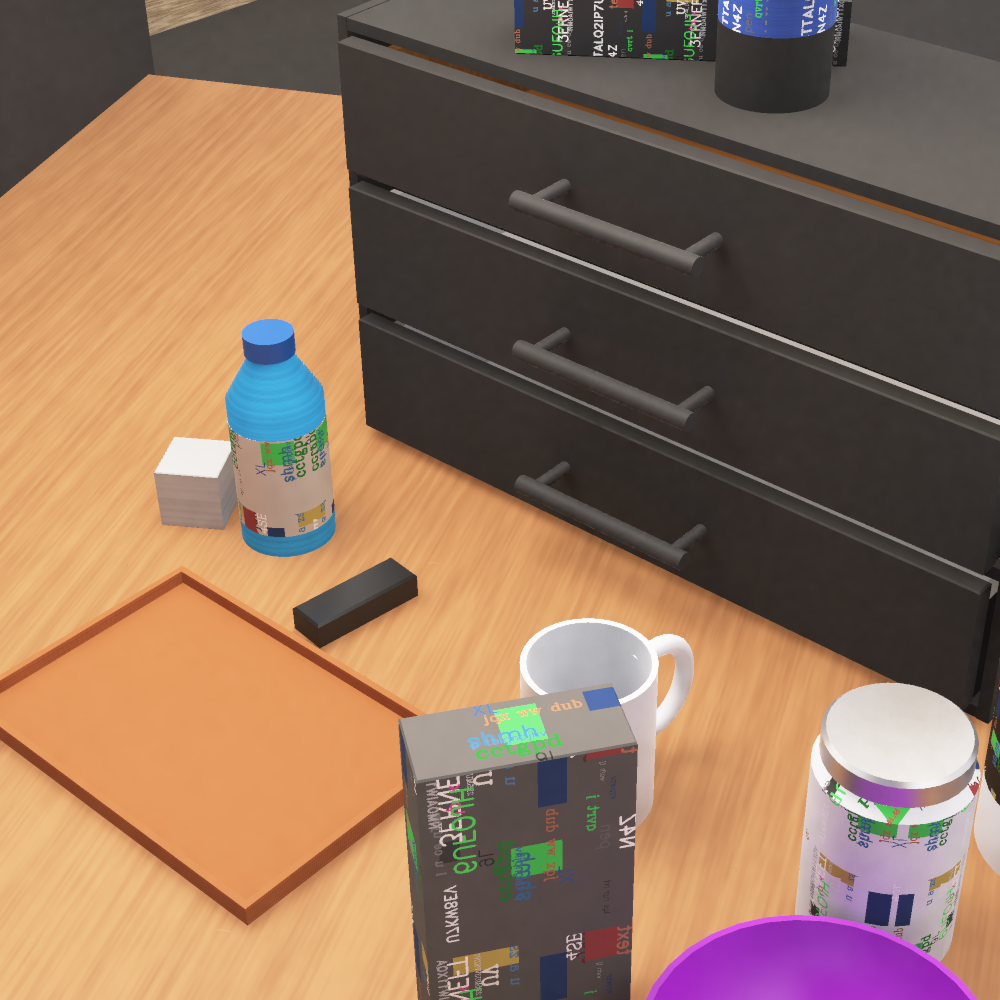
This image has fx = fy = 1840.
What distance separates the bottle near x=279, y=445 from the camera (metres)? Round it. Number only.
1.07
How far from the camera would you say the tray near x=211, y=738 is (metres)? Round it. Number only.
0.98
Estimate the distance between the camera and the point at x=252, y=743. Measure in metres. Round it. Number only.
0.97
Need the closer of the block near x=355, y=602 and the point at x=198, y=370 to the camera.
block near x=355, y=602
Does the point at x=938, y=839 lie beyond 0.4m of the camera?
Yep
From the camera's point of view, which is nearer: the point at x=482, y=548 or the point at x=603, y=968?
point at x=603, y=968
